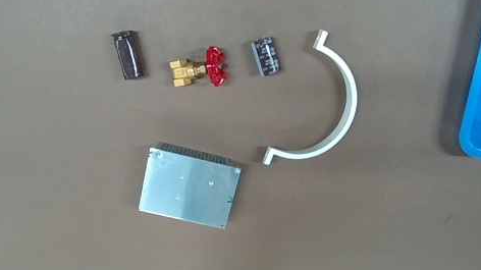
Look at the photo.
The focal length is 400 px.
- Across, is the silver box bigger than 3 inches?
- yes
- please estimate depth for the silver box
- 22.1 inches
